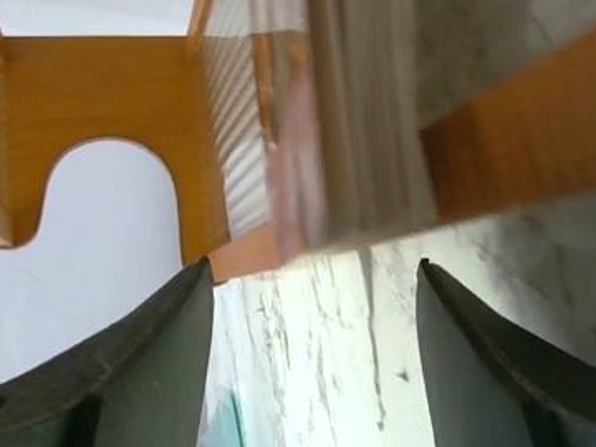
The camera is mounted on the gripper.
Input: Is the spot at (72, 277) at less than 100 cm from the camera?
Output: Yes
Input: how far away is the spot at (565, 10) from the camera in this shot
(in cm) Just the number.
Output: 12
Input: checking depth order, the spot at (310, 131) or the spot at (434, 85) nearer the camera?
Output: spot at (310, 131)
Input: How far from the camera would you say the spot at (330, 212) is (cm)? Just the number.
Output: 12
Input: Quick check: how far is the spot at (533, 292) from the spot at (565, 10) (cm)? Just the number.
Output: 6
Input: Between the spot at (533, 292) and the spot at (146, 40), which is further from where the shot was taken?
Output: spot at (146, 40)
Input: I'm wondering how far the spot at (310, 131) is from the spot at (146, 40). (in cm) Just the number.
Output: 39
